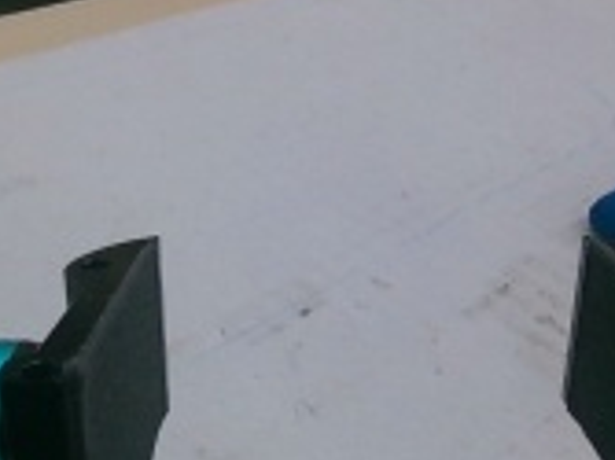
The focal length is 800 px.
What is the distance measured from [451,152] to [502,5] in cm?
19.0

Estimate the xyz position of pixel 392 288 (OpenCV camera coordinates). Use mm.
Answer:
(30, 21, 284)

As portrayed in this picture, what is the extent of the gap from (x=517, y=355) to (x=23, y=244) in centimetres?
17.4

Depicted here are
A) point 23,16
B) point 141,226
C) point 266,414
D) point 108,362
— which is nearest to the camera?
point 108,362

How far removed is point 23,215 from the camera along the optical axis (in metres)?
0.291

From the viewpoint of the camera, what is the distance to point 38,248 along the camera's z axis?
0.915 ft

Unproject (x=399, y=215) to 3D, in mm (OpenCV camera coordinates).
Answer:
(36, -5, 320)

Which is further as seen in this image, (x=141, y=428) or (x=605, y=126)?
(x=605, y=126)

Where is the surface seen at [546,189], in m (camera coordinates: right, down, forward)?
(0.104, -0.017, 0.349)

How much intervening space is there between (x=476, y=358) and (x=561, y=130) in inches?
6.79

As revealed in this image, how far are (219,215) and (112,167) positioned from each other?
5.1 centimetres

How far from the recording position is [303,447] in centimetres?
22.5

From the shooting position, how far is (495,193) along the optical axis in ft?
1.118

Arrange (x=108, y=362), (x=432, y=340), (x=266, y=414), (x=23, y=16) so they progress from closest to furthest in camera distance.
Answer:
(x=108, y=362) → (x=266, y=414) → (x=432, y=340) → (x=23, y=16)

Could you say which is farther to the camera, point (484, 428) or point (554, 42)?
point (554, 42)

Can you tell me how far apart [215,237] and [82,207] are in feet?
0.170

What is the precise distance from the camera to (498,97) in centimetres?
41.0

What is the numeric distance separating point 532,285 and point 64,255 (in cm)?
16.9

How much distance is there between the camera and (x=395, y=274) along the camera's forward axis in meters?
0.291

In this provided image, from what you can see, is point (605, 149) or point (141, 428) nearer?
point (141, 428)

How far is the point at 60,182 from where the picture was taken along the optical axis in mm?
310

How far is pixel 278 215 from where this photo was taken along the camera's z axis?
31.0 cm

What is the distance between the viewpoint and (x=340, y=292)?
28.0 centimetres
